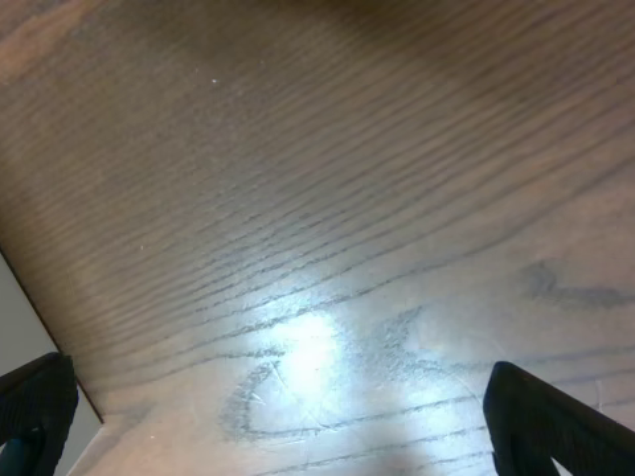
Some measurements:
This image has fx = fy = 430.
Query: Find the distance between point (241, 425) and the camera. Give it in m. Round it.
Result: Roughly 0.24 metres from the viewpoint.
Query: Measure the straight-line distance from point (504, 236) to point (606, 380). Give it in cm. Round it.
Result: roughly 9 centimetres
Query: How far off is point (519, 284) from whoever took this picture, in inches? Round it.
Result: 8 inches or so.
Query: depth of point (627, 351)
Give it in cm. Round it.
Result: Estimated at 21 centimetres.
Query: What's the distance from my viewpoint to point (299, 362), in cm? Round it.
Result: Looks like 22 centimetres.
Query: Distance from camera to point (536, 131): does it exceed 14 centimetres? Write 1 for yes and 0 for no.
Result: 1
